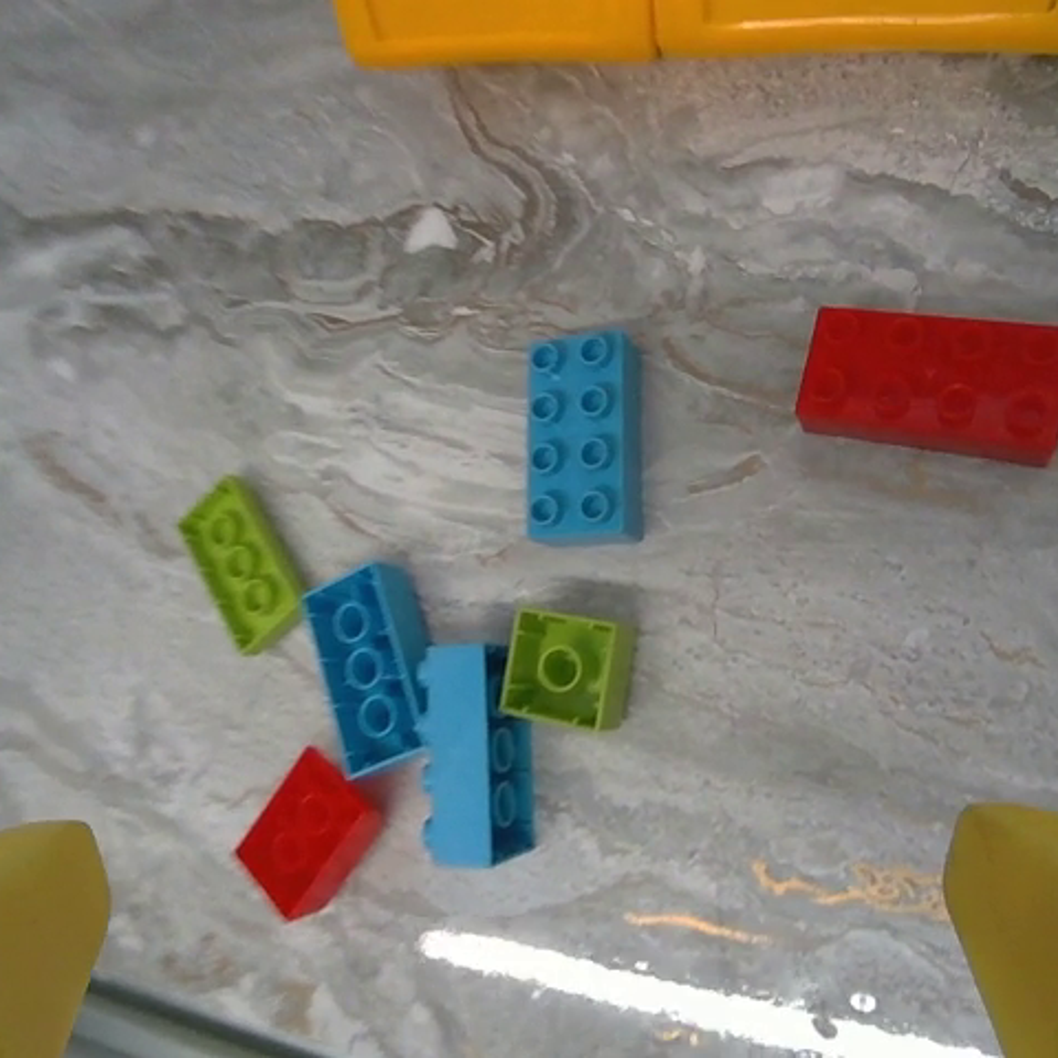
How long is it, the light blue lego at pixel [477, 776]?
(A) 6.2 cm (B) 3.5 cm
A

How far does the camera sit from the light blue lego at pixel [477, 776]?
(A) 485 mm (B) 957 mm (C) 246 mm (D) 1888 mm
C

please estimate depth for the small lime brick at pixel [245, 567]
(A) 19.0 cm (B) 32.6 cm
B

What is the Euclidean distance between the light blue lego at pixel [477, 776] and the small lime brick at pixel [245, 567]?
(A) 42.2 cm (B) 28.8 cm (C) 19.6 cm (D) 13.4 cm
D

